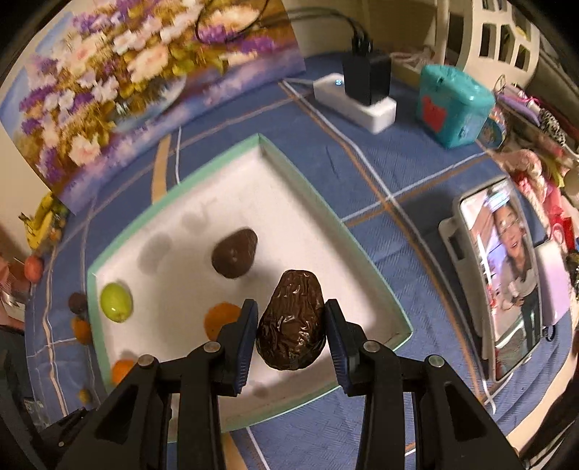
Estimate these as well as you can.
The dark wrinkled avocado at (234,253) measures 0.040 m across.
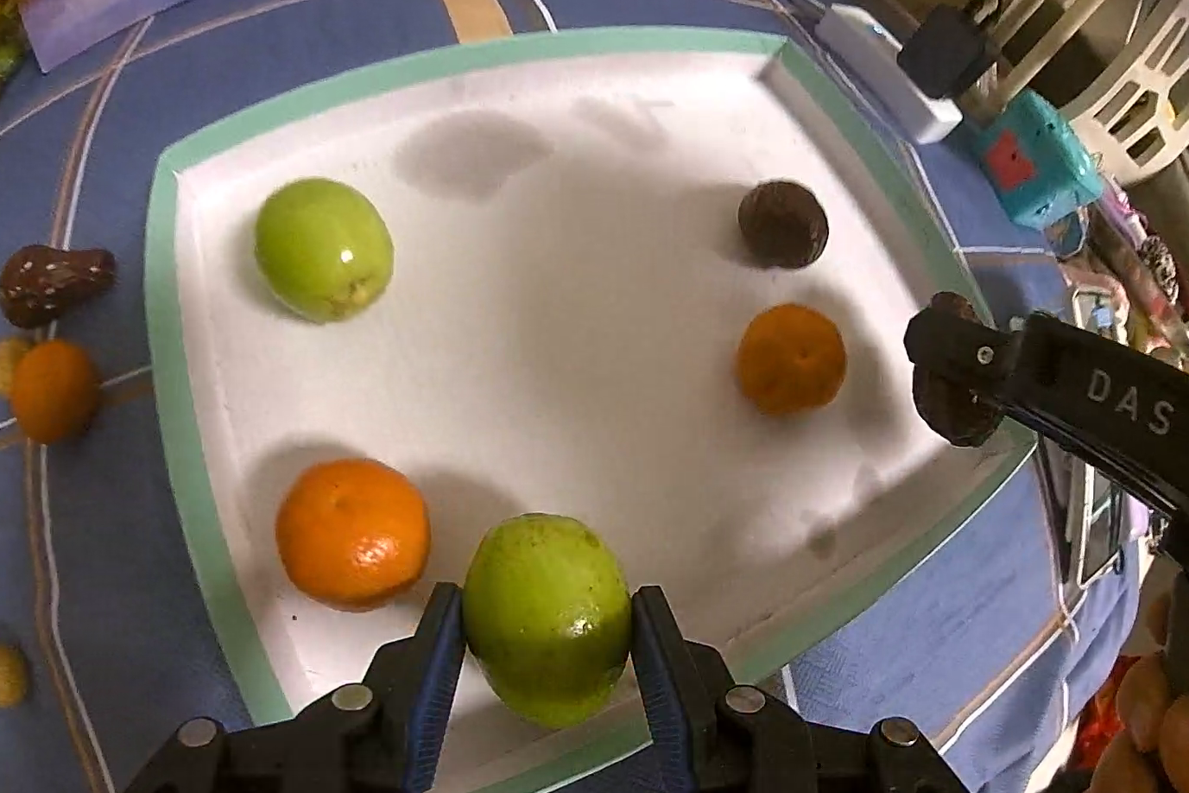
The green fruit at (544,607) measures 0.035 m across.
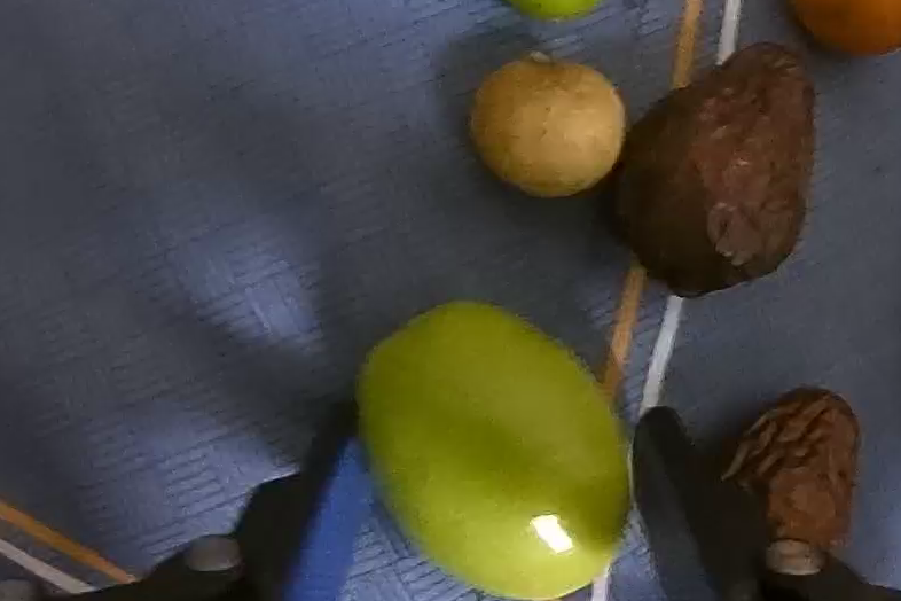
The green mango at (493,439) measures 0.036 m across.
